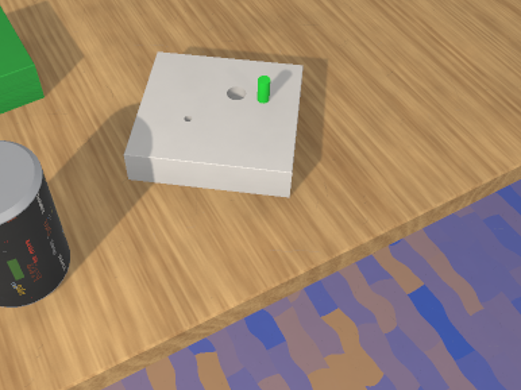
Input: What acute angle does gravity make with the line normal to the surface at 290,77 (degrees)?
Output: ~0 deg
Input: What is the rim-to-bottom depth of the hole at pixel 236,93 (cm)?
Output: ~1.2 centimetres
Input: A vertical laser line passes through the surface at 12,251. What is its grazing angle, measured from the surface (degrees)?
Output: ~0 deg
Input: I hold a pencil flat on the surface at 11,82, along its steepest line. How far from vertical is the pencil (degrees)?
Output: ~0 deg
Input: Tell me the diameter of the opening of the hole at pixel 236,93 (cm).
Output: ~1.7 centimetres
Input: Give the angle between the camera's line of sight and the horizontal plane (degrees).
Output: ~53 deg
